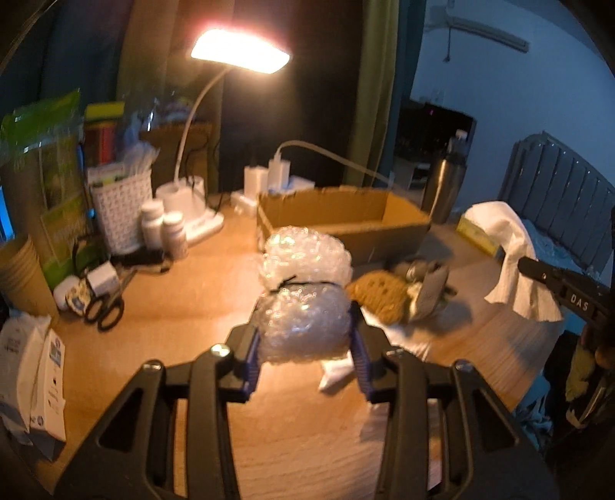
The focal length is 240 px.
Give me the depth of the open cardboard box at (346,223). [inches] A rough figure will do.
17
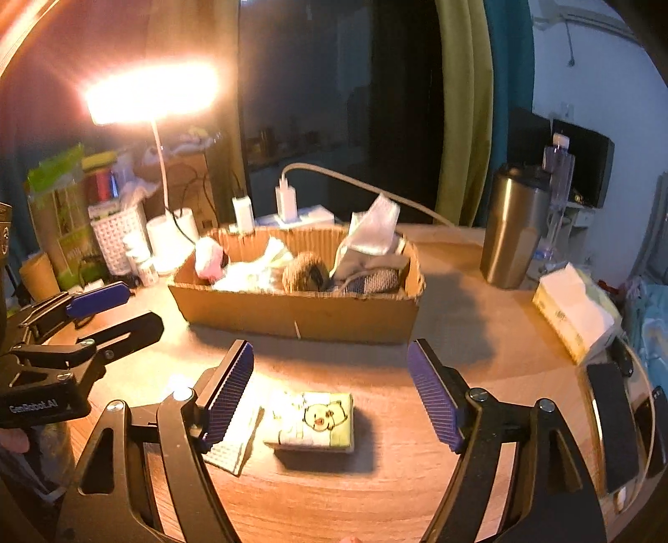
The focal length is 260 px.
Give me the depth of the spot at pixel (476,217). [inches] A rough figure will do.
34
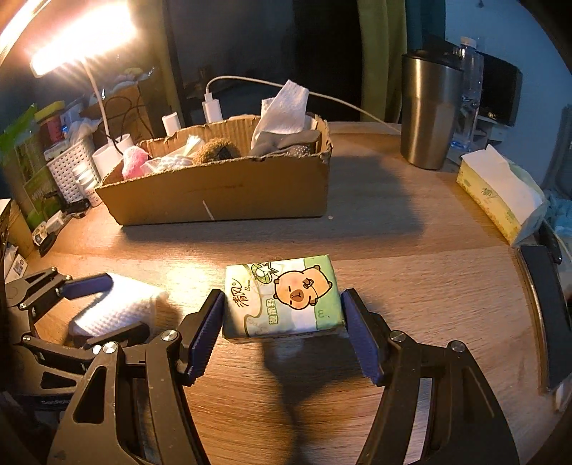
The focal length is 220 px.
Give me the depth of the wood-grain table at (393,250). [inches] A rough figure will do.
7
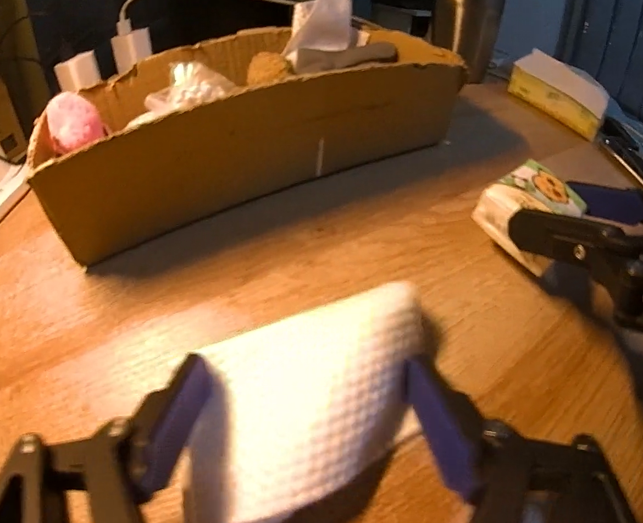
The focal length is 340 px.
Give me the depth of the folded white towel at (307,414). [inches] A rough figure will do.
4
